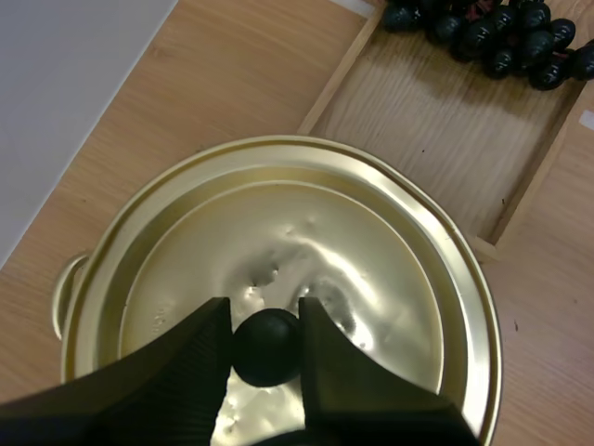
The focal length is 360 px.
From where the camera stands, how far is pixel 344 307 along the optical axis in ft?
0.486

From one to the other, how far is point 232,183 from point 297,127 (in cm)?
13.7

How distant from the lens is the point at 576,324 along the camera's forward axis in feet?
0.811

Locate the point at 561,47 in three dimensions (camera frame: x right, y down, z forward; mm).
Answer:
(171, -115, 238)

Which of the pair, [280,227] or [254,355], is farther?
[280,227]

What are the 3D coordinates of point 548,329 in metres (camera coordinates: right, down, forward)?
(0.171, 0.076, 0.248)

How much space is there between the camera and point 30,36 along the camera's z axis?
0.295m

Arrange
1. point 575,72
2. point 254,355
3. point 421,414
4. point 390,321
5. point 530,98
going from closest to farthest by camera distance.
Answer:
point 421,414 < point 254,355 < point 390,321 < point 575,72 < point 530,98

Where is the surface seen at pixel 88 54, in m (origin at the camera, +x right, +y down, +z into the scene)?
(-0.173, -0.134, 0.288)

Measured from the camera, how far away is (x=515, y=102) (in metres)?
0.259

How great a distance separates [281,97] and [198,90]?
0.066 m

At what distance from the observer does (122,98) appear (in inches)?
11.15

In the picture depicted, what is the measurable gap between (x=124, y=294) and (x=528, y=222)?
0.261m

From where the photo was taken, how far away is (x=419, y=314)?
0.474ft

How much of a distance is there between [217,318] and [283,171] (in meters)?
0.066

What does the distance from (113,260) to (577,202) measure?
0.298m

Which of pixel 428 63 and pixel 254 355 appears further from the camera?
pixel 428 63

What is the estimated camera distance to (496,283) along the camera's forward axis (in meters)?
0.253

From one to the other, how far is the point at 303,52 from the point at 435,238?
20.5 centimetres

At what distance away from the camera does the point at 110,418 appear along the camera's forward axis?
0.054 metres

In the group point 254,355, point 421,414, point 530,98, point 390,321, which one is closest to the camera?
point 421,414

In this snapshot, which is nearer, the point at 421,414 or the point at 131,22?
the point at 421,414

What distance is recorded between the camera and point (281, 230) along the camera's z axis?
0.152 meters
